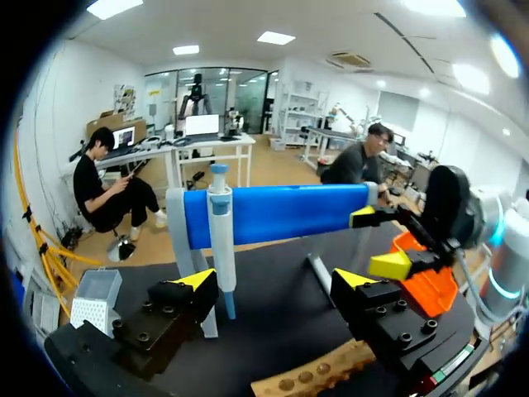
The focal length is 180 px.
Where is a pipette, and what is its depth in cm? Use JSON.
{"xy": [221, 240], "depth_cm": 16.9}
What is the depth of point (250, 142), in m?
1.582
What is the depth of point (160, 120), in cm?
407.2
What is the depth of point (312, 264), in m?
0.439
